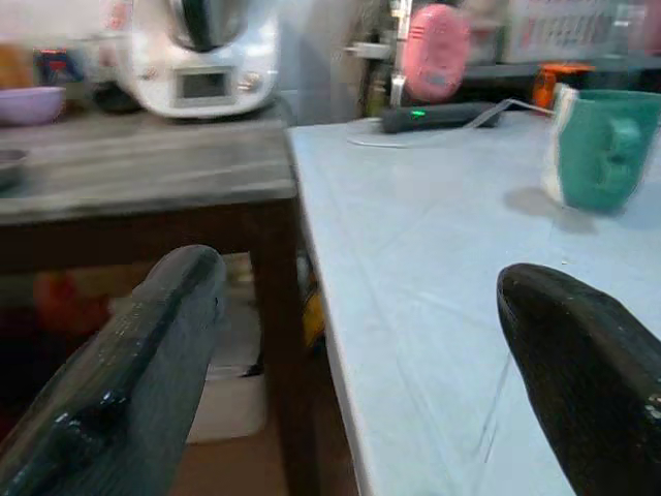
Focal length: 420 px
Camera distance of the mug @ <604, 151>?
321 mm
What's the as-the-crow-flies distance from the mug @ <604, 151> to the spot at <52, 191>?
548 mm
Report the depth value at the spot at <591, 24>.
748 mm
The spot at <365, 101> is how far from the camera?
958 mm
Could you estimate how far the spot at <137, 312> is from the camera?
69 mm
Check if the spot at <180, 278> is closer to camera than the spot at <496, 477>.
yes
From this vantage point, how far off is the spot at <380, 221>?
361 mm
Guess how far the spot at <52, 191> is from the lens.
472 mm
